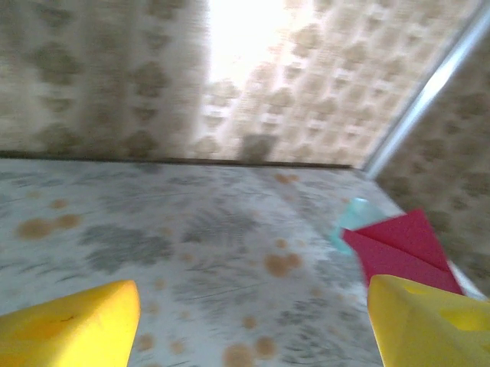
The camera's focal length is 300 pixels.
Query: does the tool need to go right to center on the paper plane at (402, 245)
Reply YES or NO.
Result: YES
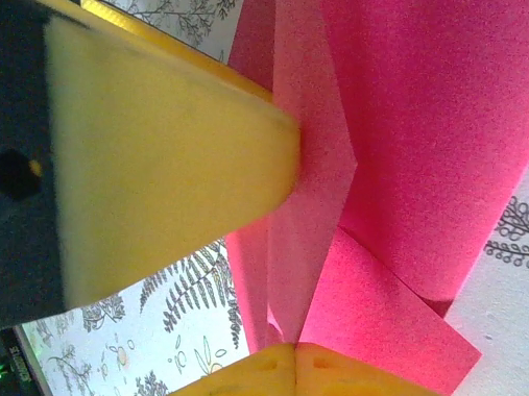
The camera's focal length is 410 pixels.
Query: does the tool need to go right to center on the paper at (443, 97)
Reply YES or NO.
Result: YES
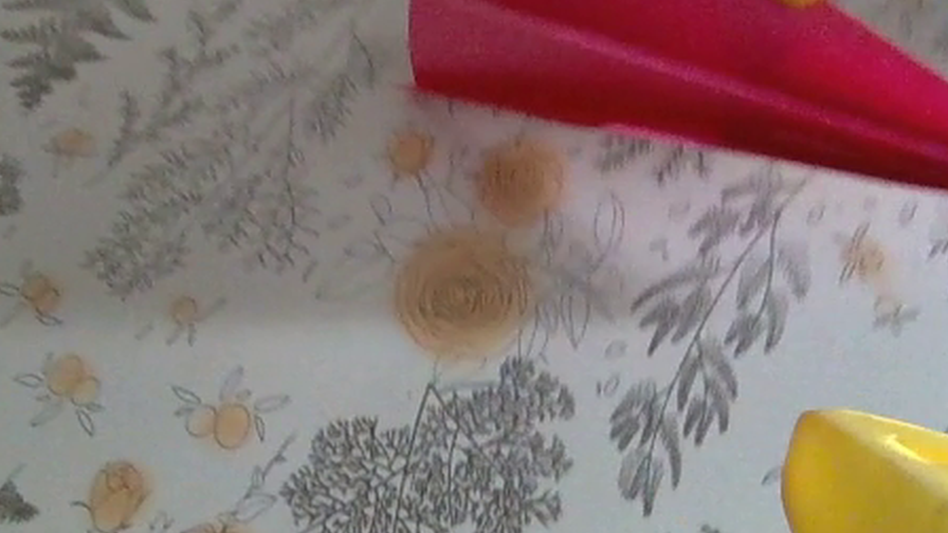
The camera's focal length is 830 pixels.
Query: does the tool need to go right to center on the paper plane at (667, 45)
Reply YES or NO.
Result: YES
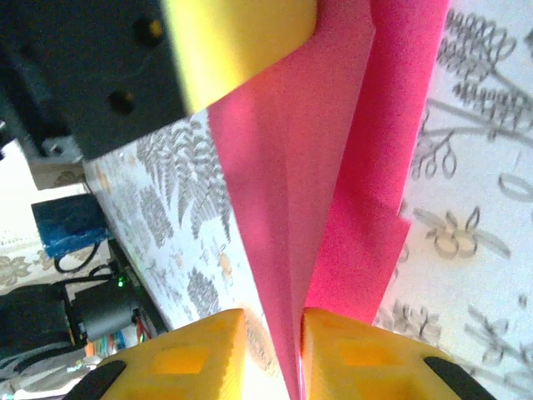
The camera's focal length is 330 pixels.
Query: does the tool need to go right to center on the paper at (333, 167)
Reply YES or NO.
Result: YES
